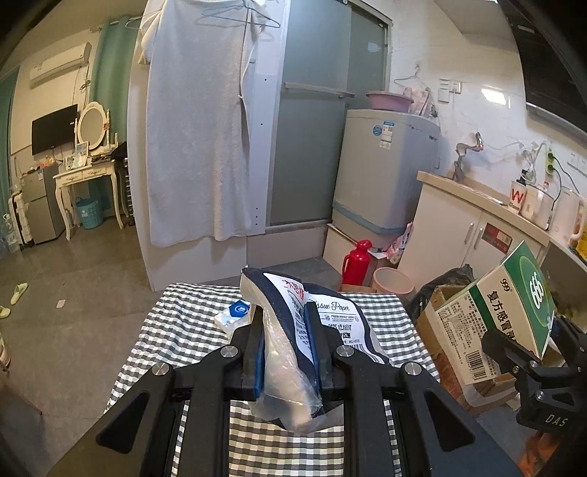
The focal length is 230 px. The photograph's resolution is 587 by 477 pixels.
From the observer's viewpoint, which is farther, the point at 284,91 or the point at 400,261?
the point at 400,261

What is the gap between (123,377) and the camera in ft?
0.869

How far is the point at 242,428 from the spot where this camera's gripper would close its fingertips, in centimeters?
25.6

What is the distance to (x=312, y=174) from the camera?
4.381ft

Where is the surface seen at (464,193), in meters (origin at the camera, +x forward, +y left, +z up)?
(0.740, -0.790, 0.257)

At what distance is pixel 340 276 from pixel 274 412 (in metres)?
1.465

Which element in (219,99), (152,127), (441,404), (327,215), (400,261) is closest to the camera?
(441,404)

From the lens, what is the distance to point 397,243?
3.741 ft

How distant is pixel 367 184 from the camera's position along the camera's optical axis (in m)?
1.153

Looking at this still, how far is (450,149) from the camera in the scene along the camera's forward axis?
3.416 ft

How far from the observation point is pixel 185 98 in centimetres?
74.5

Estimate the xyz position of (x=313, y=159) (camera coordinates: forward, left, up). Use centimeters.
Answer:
(129.0, -17.2, 55.9)

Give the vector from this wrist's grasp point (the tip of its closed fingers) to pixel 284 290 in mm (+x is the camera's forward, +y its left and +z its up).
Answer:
(-21, 0, 16)

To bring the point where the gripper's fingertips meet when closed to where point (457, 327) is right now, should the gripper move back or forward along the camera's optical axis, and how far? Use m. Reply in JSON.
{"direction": "forward", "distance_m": 0.178}

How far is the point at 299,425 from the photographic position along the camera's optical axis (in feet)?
0.230

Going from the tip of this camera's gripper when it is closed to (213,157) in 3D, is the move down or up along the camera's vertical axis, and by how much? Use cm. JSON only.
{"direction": "up", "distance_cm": 47.4}

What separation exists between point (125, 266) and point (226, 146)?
3.773 feet

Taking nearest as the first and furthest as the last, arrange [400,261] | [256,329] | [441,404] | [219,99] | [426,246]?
[441,404], [256,329], [219,99], [426,246], [400,261]

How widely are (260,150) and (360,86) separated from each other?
2.874ft

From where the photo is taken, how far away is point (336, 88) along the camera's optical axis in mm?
1112

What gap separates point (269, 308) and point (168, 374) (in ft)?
0.171

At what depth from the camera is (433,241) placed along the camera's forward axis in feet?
3.131

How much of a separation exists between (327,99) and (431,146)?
675 mm

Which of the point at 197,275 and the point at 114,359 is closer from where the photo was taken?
the point at 114,359

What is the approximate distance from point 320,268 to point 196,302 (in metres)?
1.195

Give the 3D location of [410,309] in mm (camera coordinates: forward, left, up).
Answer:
(932, -595, -273)

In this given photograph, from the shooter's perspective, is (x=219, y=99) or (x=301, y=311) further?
(x=219, y=99)
